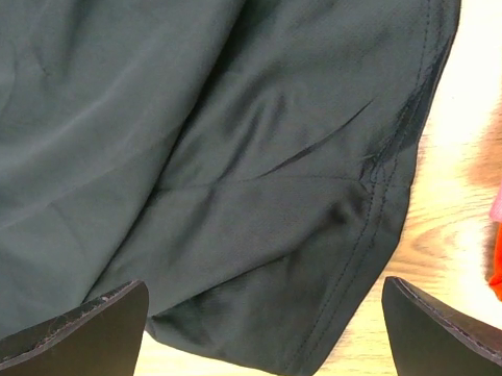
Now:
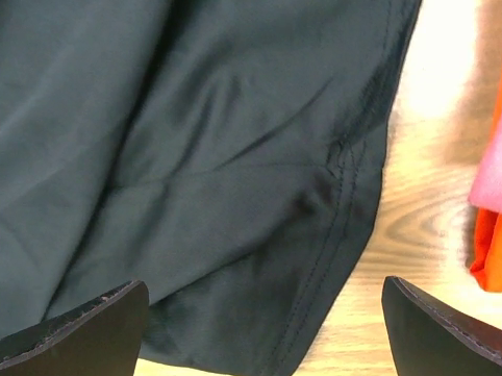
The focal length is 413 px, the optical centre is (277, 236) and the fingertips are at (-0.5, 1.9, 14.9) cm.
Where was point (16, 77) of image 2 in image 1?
[85, 89]
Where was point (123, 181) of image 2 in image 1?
[172, 184]
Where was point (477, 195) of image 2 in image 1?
[497, 211]
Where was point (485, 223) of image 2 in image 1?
out of view
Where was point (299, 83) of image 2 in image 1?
[339, 105]
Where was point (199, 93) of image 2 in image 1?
[248, 109]
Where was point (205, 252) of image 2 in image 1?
[242, 252]
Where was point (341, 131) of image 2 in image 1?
[375, 150]
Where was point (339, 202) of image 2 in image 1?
[369, 214]
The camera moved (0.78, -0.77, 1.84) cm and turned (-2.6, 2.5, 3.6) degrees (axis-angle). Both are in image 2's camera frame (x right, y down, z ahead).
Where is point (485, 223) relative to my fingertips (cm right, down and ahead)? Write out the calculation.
Match in image 1: out of view, so can't triangulate
Estimated depth ~ 16.8 cm
Right of the camera = (x - centre x) * depth / focal length = (485 - 277) * 16.8 / 413 = 8.5 cm
Down from the camera = (y - centre y) * depth / focal length = (223 - 236) * 16.8 / 413 = -0.5 cm
From the fingertips = (right, down, depth) - fingertips = (8.5, -0.5, 16.8) - (-0.5, 1.9, 14.9) = (9.0, -2.4, 1.9) cm
Between the fingers? no
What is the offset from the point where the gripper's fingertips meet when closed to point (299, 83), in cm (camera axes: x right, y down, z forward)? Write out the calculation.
Match in image 1: (339, 105)
Lens distortion: small
Corrected for the turn = (339, 105) rotated by (2.6, -2.5, -3.6) degrees = (313, 82)
Disparity in x = 313 - 299 = 14 px
Pixels from centre = 313 - 277 = 36 px
Depth = (focal length * move right - pixels from centre * move ahead) / disparity = (413 * 0.78 - 36 * 1.84) / 14 = (322.14 - 66.24) / 14 = 255.9 / 14 = 18.3 cm
Right of the camera = (x - centre x) * depth / focal length = (299 - 277) * 18.3 / 413 = 1.0 cm
Down from the camera = (y - centre y) * depth / focal length = (83 - 236) * 18.3 / 413 = -6.8 cm
From the fingertips = (right, down, depth) - fingertips = (1.0, -6.8, 18.3) - (-0.5, 1.9, 14.9) = (1.5, -8.7, 3.4) cm
Between the fingers? no
